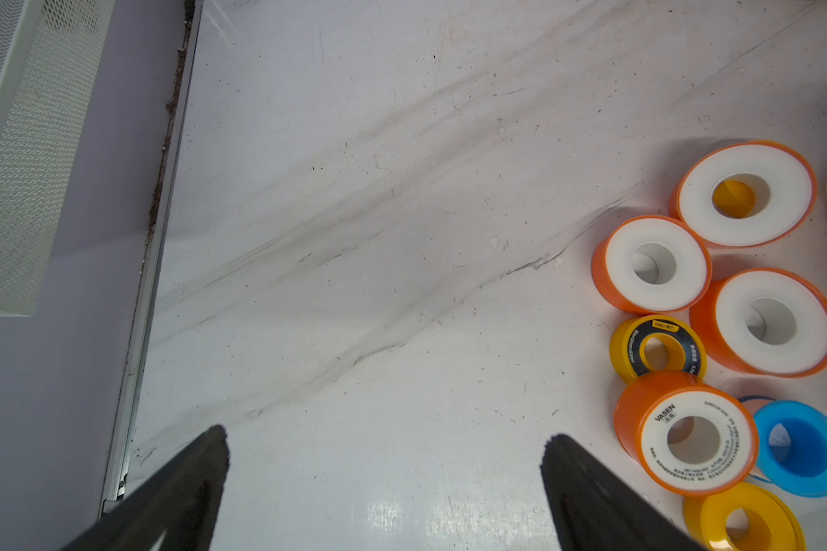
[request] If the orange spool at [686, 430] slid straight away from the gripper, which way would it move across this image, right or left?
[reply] right
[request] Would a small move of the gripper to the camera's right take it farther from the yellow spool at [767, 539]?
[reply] no
